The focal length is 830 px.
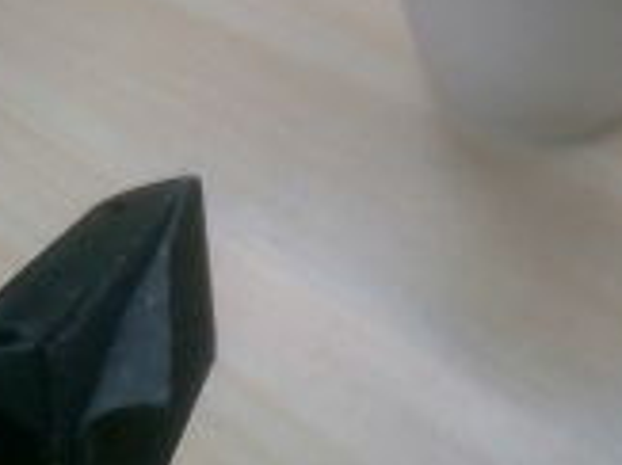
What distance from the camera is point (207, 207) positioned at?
0.674ft

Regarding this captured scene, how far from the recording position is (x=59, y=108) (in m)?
0.24

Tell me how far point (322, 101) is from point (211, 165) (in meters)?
0.03

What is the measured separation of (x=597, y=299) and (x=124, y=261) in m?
0.12

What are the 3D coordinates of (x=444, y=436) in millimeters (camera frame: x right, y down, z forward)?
(25, 38, 158)

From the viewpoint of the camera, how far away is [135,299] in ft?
0.25

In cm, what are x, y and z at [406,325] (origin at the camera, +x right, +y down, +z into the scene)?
(2.0, 1.9, 17.3)

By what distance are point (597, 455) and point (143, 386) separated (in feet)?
0.34

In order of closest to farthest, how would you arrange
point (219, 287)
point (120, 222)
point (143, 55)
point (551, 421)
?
point (120, 222) < point (551, 421) < point (219, 287) < point (143, 55)

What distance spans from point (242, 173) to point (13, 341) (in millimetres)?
143

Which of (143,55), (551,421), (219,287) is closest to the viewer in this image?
(551,421)

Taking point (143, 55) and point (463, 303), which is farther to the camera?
point (143, 55)

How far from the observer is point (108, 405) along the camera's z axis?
2.74 inches

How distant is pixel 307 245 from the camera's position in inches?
7.53

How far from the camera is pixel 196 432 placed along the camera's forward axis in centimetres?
17.1

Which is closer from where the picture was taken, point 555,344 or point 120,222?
point 120,222

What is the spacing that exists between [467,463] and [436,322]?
3.0 cm

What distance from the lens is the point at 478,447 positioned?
0.507ft

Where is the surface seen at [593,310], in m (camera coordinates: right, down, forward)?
(0.057, 0.016, 0.164)

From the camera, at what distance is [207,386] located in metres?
0.18

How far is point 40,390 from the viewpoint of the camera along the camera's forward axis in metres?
0.07

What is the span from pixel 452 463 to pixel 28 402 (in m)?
0.10

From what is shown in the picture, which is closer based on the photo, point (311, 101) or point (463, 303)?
point (463, 303)
